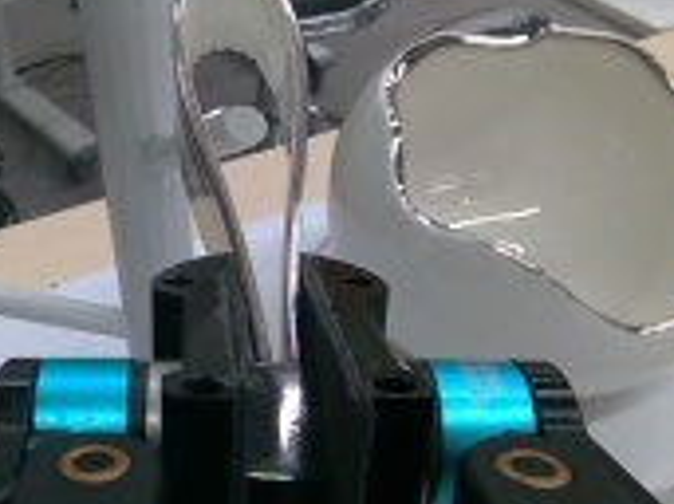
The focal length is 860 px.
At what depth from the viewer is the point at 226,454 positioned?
0.08 m

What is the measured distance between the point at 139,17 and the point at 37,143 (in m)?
1.70

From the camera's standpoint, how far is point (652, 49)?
2.004ft

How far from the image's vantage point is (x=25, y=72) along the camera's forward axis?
195.4 centimetres

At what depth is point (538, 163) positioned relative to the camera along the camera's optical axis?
0.34 metres

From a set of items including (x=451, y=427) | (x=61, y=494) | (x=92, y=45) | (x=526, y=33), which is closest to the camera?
(x=61, y=494)

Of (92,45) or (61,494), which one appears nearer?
(61,494)

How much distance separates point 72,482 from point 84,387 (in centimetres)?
2.1

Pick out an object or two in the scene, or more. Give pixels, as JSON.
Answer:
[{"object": "silver key ring", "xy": [242, 116]}]

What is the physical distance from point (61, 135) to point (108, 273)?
140.6cm

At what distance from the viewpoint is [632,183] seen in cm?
32.7

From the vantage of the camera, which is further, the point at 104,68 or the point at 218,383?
the point at 104,68

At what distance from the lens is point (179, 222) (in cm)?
19.8

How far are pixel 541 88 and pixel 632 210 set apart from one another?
0.05m

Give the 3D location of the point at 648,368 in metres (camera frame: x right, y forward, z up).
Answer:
(0.089, 0.269, -0.035)

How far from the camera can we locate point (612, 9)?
229.6 centimetres

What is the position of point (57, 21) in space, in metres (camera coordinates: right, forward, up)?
(-0.721, 2.139, 0.596)

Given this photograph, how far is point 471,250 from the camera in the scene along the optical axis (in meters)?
0.24
